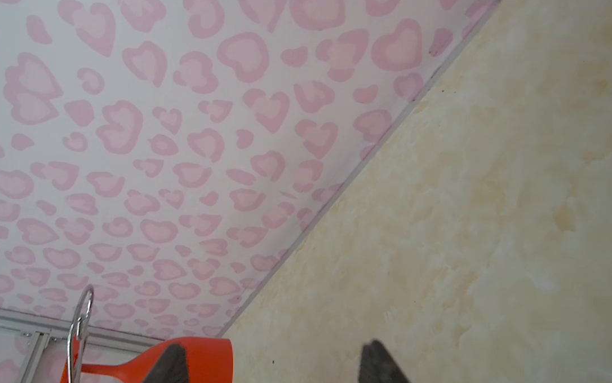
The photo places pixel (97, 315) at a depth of 90 cm.
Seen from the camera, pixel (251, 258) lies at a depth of 81 cm.
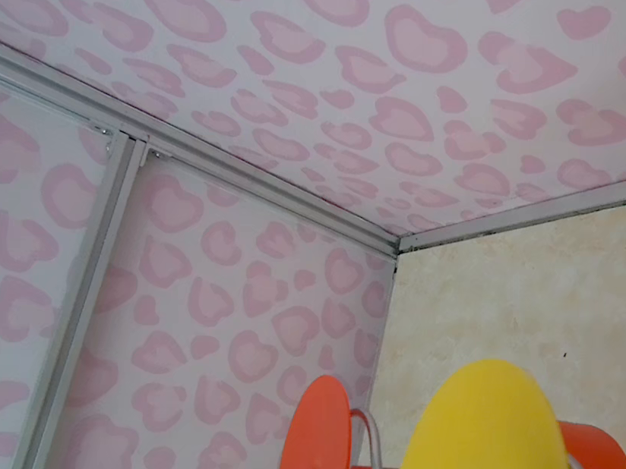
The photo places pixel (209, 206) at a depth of 80 cm.
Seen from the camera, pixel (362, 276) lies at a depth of 88 cm.
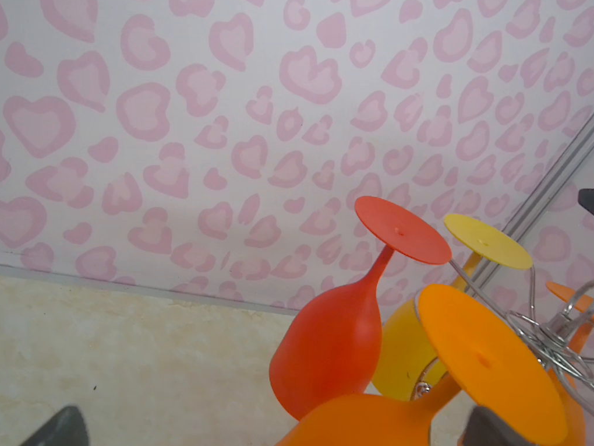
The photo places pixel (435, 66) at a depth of 62 cm.
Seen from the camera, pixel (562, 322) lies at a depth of 26 cm.
